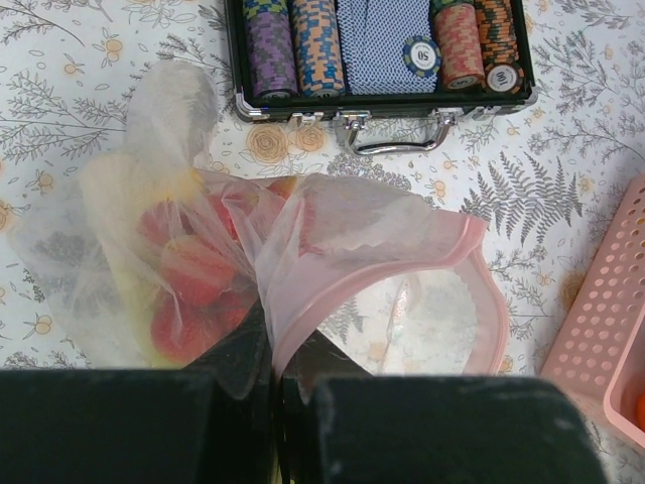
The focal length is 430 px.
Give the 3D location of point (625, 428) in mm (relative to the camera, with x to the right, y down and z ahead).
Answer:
(257, 159, 387)

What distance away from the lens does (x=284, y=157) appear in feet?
1.314

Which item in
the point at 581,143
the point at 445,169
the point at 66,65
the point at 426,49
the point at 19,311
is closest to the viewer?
the point at 19,311

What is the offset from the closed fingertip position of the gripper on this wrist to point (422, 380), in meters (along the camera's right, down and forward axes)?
(0.023, -0.009, -0.113)

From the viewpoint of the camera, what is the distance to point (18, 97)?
0.335 meters

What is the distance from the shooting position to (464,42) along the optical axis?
1.371 ft

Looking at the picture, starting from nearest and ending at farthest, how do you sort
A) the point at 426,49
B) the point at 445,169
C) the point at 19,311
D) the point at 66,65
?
the point at 19,311 → the point at 66,65 → the point at 426,49 → the point at 445,169

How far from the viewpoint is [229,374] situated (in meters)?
0.078

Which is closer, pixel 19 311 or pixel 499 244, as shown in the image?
pixel 19 311

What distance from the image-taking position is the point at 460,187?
455 mm

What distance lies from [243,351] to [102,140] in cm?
33.1

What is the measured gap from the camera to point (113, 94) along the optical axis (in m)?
0.358

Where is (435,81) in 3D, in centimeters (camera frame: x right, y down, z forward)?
(10.8, -15.5, 42.8)

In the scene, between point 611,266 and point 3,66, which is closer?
point 3,66

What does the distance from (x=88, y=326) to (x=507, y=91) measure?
1.482 ft

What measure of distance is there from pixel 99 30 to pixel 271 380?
39.0 cm

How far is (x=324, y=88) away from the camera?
0.370 m

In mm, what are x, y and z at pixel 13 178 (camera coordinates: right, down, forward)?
(-251, -51, 329)

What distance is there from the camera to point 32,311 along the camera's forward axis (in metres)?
0.326

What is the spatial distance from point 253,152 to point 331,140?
0.250ft

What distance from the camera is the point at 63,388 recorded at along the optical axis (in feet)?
0.103

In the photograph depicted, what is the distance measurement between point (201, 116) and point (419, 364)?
306mm

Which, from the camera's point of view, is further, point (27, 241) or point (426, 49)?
point (426, 49)

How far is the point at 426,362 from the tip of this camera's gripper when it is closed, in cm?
31.4

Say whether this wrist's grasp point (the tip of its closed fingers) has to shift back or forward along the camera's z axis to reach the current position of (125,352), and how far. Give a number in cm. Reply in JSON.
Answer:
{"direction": "forward", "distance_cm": 19.3}

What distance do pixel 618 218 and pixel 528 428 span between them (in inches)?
22.20

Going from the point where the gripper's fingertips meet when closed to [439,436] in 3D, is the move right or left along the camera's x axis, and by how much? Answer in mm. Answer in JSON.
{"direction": "right", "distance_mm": 24}
